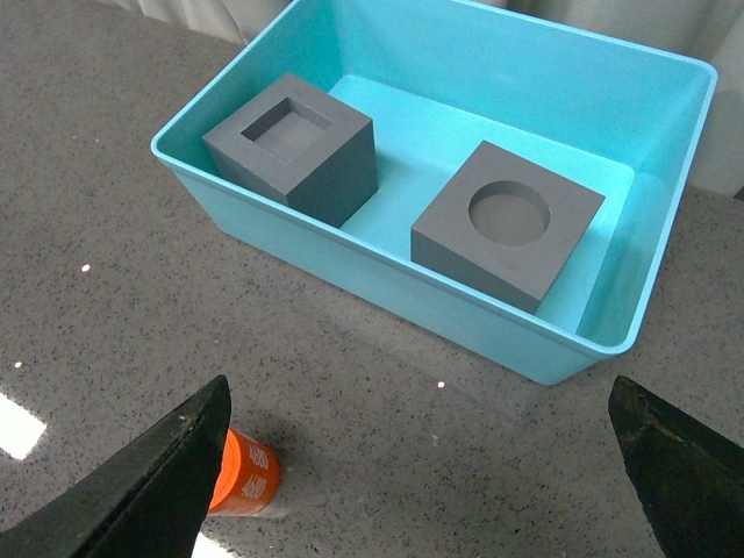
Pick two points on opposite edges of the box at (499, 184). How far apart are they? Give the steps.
True span ≈ 32.0 cm
Edge pixels: (200, 92), (668, 236)
Apparent span = sqrt((668 - 200)^2 + (236 - 92)^2) = 490 px
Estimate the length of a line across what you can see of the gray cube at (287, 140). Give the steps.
True span ≈ 12.6 cm
Edge pixels: (233, 114), (376, 185)
Apparent span = sqrt((376 - 233)^2 + (185 - 114)^2) = 160 px
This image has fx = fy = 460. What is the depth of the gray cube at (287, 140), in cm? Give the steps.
Distance from the camera = focal length * true span / apparent span = 460 * 12.6 / 160 = 36.2 cm
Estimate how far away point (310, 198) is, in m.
0.33
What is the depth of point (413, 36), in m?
0.41
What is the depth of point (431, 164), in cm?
41.6
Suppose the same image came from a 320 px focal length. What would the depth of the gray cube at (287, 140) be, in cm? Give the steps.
Distance from the camera = focal length * true span / apparent span = 320 * 12.6 / 160 = 25.2 cm
